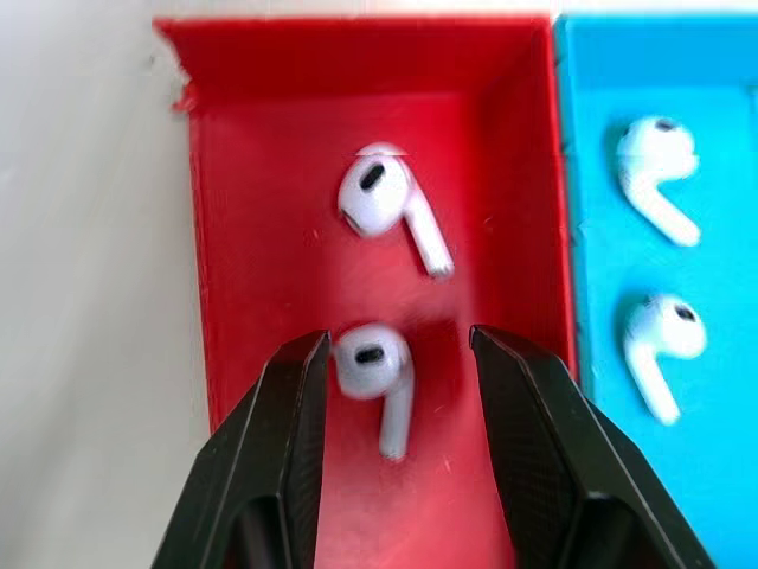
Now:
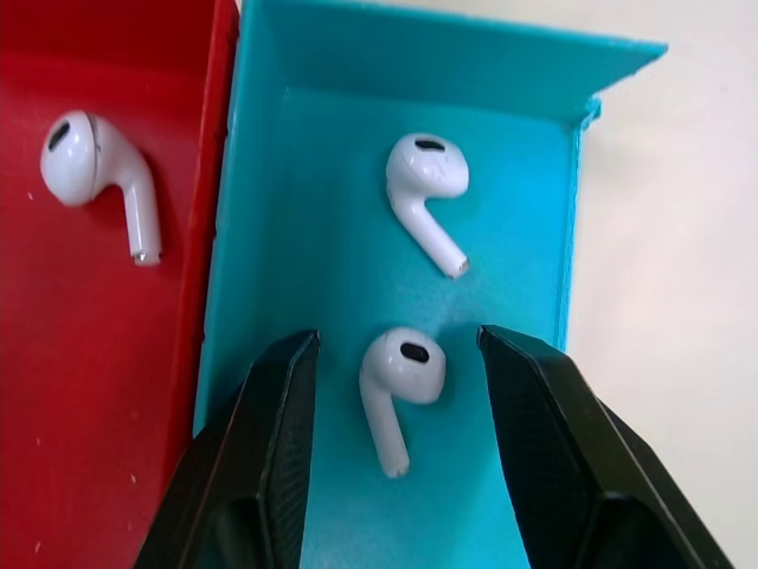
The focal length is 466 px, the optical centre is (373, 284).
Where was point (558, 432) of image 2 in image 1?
on the gripper
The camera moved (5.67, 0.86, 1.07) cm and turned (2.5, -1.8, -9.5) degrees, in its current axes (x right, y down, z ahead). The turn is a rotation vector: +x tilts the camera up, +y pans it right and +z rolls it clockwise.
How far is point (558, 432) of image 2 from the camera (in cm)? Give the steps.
In image 1: it moves with the camera, so can't triangulate
Depth by eye ≈ 6.4 cm
